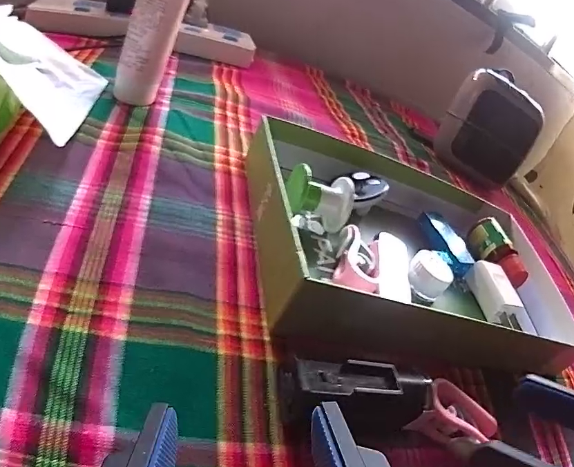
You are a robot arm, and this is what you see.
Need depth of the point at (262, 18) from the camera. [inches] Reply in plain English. The distance between the lens and the point at (262, 18) is 22.2 inches.
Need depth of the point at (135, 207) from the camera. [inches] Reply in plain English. The distance between the lens and the point at (135, 207) is 8.2 inches.
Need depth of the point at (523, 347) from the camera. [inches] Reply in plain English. The distance between the lens and the point at (523, 347) is 8.6 inches.
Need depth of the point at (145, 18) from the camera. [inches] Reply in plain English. The distance between the lens and the point at (145, 18) is 10.0 inches.
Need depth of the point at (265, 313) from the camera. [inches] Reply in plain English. The distance between the lens and the point at (265, 313) is 7.3 inches.
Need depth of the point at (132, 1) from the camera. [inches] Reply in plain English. The distance between the lens and the point at (132, 1) is 15.5 inches.
